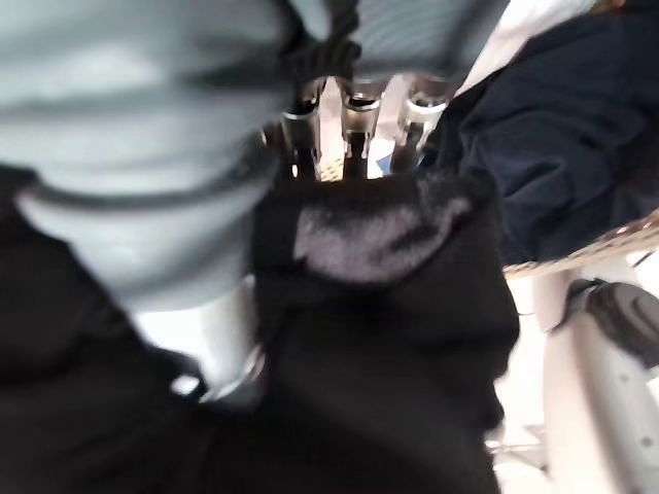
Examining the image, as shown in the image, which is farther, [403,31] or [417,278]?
[417,278]

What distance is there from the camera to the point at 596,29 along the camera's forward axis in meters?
0.163

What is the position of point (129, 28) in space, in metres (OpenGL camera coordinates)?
(-0.020, 0.025, -0.034)

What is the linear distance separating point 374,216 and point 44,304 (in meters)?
0.079

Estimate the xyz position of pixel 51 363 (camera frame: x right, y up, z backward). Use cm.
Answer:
(-5.4, -2.1, -6.7)

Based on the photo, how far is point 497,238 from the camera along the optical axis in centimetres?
9.3

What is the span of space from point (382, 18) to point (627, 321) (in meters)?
0.331

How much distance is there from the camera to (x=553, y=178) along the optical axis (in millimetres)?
192

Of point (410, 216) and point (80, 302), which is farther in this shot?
point (410, 216)

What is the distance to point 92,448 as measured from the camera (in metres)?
0.072

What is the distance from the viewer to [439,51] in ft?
0.217

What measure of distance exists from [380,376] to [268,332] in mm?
33

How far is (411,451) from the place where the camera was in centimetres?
8.2

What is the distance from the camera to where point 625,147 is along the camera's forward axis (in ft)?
0.586

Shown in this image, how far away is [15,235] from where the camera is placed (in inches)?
2.44

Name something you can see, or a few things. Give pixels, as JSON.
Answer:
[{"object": "black cloth", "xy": [382, 310]}, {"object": "navy garment", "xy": [556, 154]}]

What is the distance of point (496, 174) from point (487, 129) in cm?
2.7

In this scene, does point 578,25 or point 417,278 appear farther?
point 578,25
